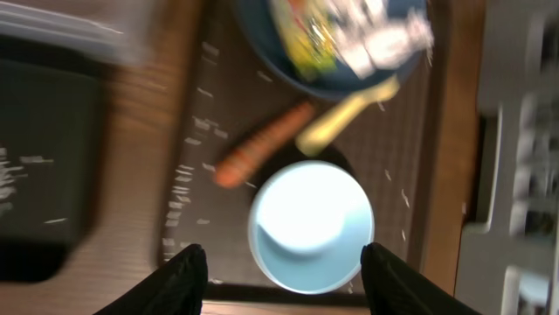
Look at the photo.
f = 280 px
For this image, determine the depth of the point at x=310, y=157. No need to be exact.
Approximately 314 millimetres.
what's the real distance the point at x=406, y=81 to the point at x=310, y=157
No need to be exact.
That's roughly 158 millimetres.
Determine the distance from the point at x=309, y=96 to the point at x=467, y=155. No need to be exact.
It's about 231 millimetres.
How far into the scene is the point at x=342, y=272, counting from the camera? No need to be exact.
Its depth is about 275 millimetres.
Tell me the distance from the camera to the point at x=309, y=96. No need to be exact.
The point at x=309, y=96 sits about 317 millimetres away.
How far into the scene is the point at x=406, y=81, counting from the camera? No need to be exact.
Roughly 348 millimetres.
